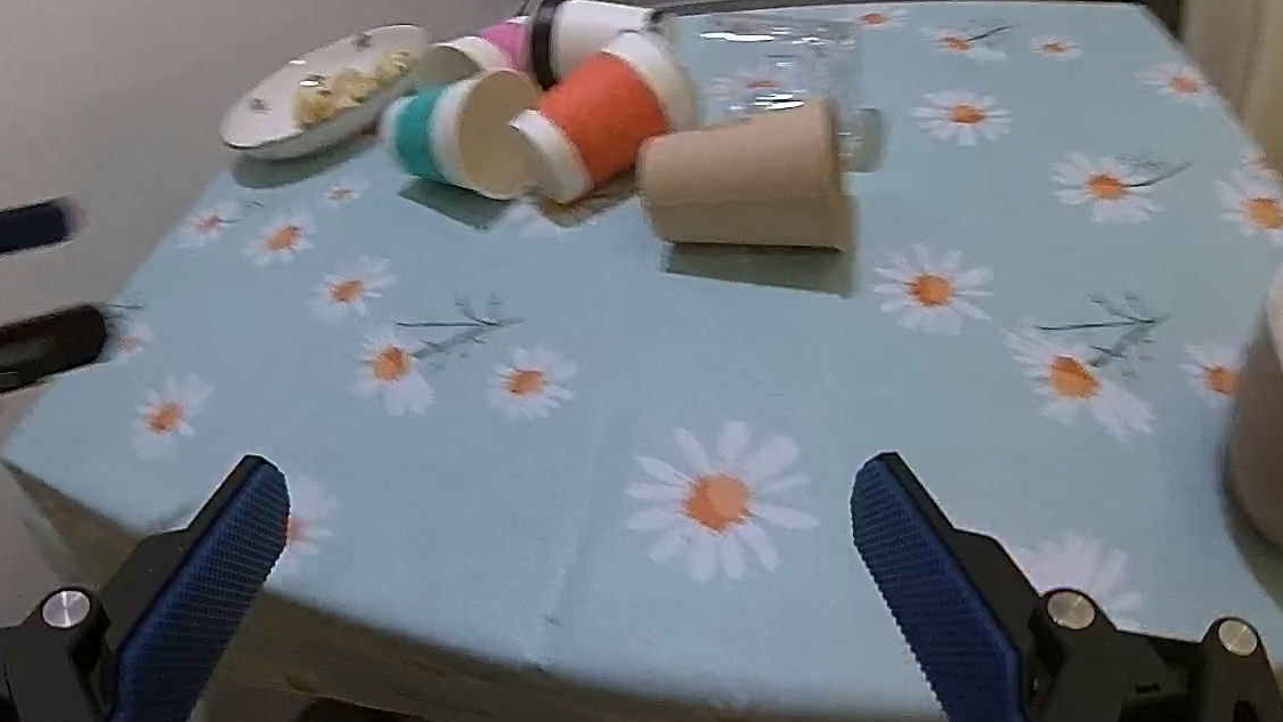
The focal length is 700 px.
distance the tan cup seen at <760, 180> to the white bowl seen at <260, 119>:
498mm.
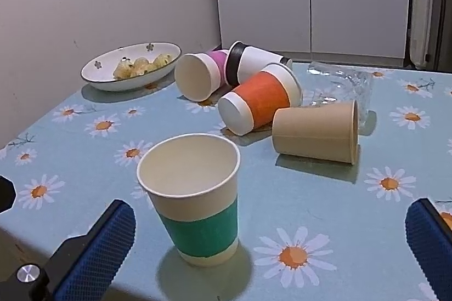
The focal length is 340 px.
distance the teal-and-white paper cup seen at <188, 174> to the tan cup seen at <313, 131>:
139mm.
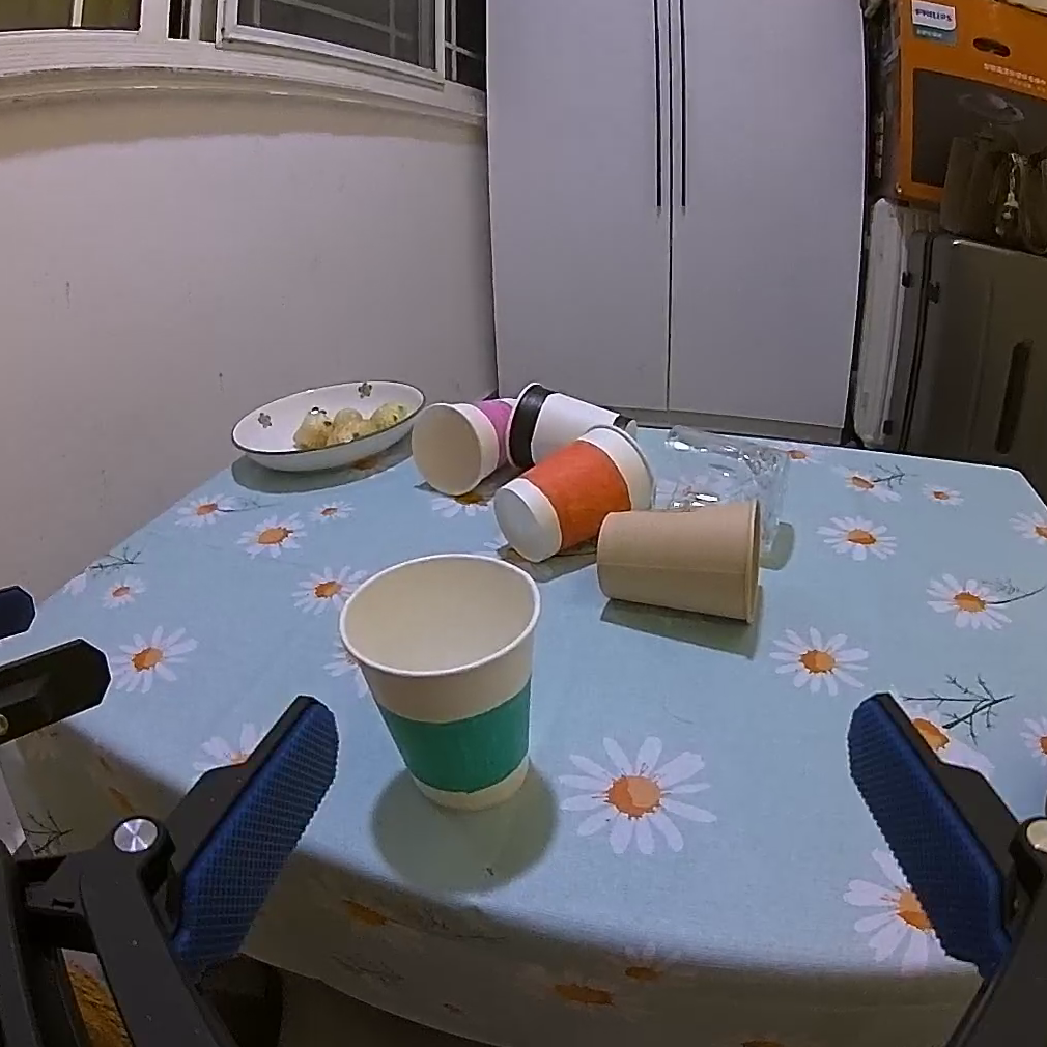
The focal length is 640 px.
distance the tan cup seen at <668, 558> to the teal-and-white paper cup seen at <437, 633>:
137mm.
